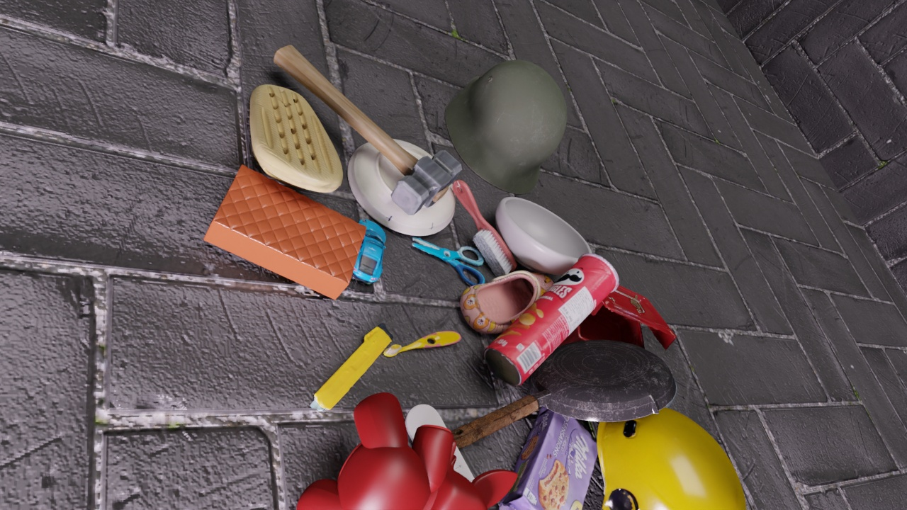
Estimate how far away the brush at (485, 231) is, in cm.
102.1
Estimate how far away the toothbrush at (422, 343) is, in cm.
86.9
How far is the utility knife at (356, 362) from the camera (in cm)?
78.4
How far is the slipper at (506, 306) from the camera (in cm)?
98.1
